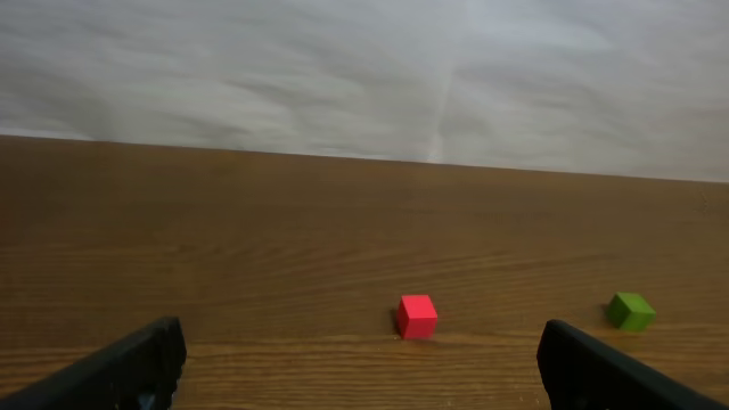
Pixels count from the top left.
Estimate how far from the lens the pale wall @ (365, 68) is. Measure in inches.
22.8 inches
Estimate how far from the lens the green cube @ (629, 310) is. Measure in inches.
14.1 inches
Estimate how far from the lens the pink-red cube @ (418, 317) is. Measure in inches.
12.3 inches
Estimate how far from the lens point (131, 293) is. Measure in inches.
12.7 inches
